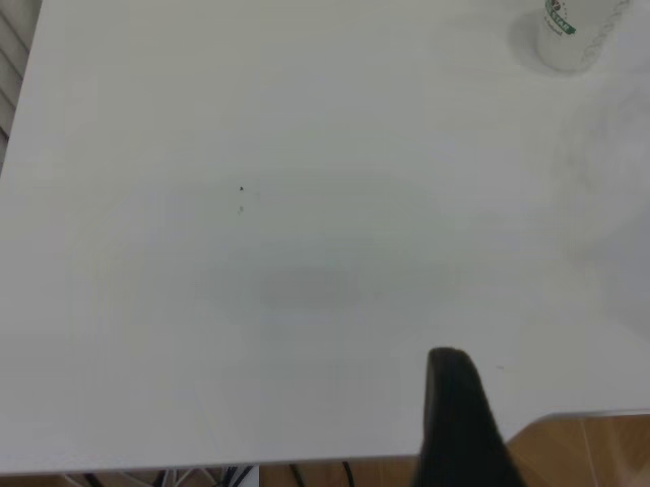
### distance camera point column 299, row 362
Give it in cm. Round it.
49 cm.

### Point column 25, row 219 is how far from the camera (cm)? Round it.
55 cm.

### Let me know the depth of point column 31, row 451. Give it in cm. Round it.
47 cm.

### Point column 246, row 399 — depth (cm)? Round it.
48 cm.

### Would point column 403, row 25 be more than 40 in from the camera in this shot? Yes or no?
No.

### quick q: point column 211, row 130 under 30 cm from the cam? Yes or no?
No.

